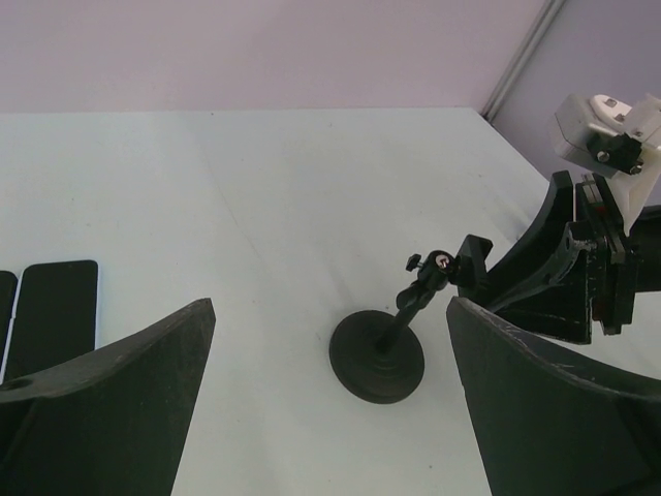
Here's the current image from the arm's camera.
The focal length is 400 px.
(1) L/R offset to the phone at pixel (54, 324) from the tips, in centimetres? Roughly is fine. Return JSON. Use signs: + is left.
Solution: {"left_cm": 27}
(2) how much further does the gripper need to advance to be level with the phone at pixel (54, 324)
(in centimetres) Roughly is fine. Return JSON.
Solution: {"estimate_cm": 11}
